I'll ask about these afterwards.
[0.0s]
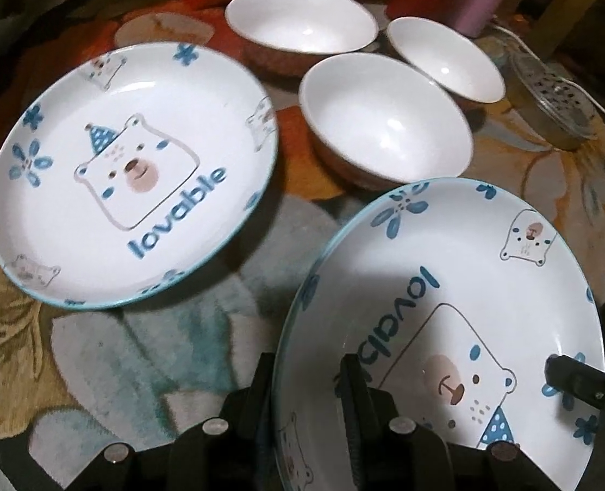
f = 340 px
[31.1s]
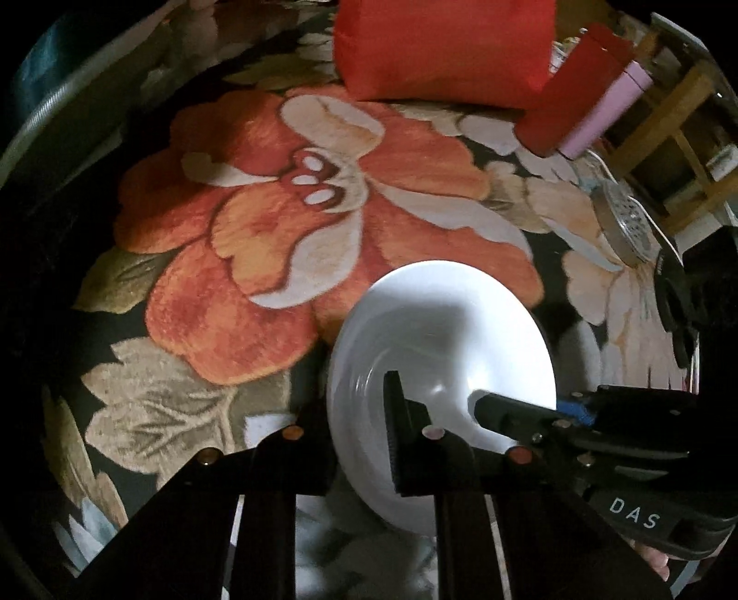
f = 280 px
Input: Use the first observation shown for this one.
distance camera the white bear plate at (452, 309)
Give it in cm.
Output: 14.8 cm from the camera.
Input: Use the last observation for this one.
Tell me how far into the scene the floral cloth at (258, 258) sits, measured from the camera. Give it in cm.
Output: 17.9 cm.
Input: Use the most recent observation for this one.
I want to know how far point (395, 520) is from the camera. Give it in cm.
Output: Depth: 9.1 cm.
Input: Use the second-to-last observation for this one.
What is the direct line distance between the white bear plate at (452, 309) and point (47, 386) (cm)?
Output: It's about 22.7 cm.
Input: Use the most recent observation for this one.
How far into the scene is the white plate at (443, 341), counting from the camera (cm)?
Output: I'd estimate 14.8 cm.
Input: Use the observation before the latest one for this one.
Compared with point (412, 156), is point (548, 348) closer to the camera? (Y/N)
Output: Y
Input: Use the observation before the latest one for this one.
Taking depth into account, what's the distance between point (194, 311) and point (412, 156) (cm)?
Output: I'd say 16.9 cm.
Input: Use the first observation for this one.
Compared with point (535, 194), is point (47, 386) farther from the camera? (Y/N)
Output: N
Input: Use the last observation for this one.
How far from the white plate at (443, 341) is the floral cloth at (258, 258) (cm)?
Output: About 12.8 cm.
